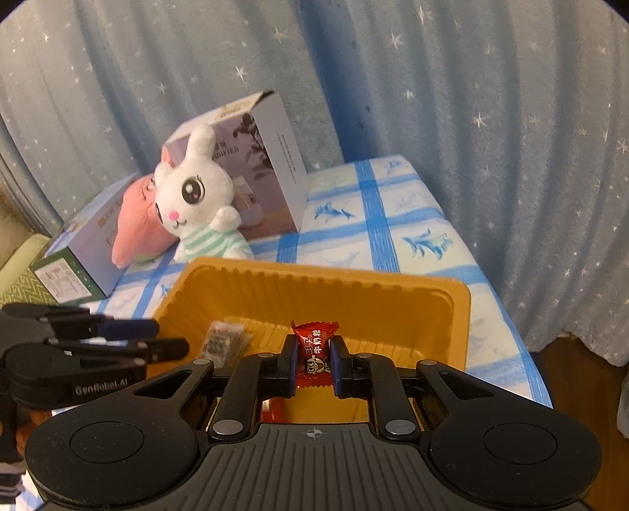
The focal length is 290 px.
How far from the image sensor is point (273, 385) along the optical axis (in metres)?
0.087

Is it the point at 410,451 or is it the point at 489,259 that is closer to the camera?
the point at 410,451

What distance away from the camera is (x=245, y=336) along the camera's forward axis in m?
0.284

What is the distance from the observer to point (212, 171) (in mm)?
298

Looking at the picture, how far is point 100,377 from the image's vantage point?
0.380ft

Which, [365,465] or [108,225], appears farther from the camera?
[108,225]

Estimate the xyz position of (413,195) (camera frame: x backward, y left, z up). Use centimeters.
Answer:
(-39.2, -14.2, 10.8)

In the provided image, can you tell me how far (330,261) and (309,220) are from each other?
0.100m

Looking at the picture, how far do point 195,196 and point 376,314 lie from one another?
0.725 ft

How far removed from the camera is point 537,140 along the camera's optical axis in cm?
34.9

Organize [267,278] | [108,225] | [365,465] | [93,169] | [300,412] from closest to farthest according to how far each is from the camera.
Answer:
[365,465] < [300,412] < [267,278] < [108,225] < [93,169]

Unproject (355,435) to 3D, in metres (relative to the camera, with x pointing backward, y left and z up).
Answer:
(-0.054, -0.009, -0.034)

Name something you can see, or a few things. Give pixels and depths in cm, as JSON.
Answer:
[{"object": "red wrapped candy", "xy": [315, 345], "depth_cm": 13.1}]

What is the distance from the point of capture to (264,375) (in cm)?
8.8

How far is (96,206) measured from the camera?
46.0cm

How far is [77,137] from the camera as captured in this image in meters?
0.600

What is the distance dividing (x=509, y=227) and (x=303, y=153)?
1.444 feet

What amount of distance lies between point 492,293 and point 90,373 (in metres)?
0.323
